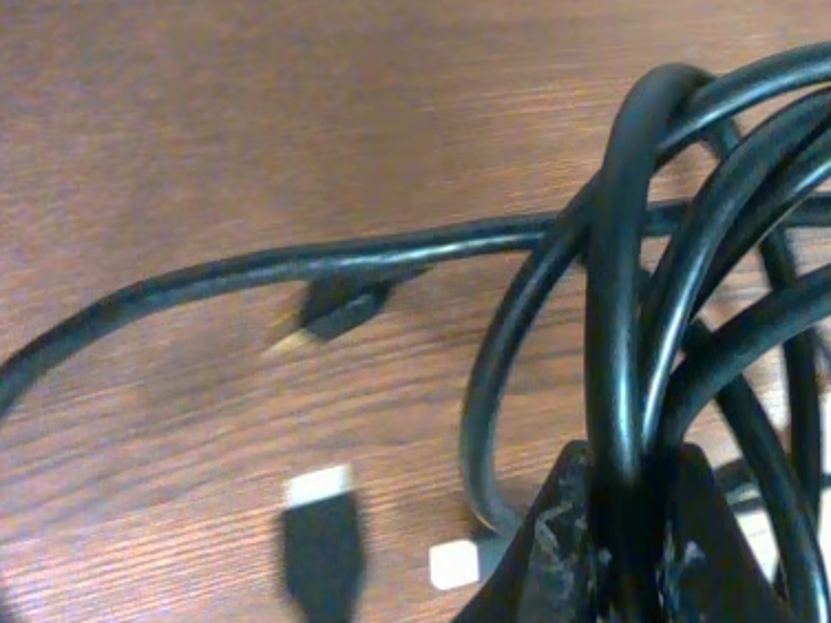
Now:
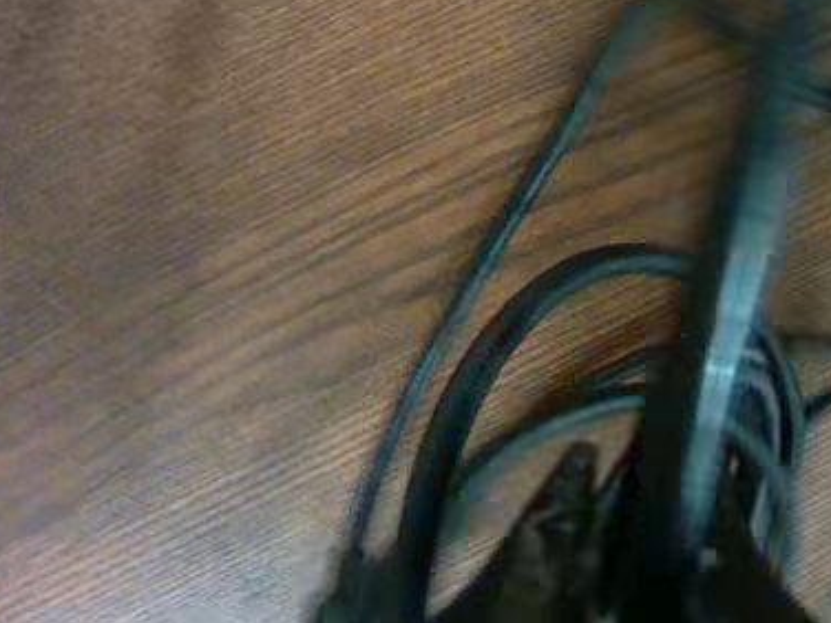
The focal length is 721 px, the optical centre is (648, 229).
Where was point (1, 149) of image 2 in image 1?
[235, 222]
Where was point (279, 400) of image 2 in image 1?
[357, 449]
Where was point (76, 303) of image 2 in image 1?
[241, 341]
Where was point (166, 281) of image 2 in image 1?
[309, 341]
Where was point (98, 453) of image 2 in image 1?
[211, 457]
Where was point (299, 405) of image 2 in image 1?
[370, 456]
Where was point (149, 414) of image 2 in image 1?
[260, 436]
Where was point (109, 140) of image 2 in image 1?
[308, 234]
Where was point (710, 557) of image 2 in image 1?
on the gripper
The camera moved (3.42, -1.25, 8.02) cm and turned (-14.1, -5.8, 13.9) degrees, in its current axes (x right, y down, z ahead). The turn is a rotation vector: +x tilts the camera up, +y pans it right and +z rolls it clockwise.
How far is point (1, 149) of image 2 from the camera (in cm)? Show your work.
Same point in image 1: (235, 222)
Lens distortion: too large to triangulate
Estimated depth: about 16.5 cm
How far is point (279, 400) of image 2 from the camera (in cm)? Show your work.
Same point in image 1: (357, 449)
Lens distortion: small
With the camera's turn undone = (357, 449) rotated by (14.1, 5.8, -13.9) degrees = (486, 312)
Shift in x = 486 - 279 = 207 px
Pixels from centre = 486 - 648 = -162 px
Depth = (focal length * move right - pixels from centre * move ahead) / shift = (721 * 3.42 - (-162) * 8.02) / 207 = (2465.82 - (-1299.24)) / 207 = 3765.06 / 207 = 18.2 cm
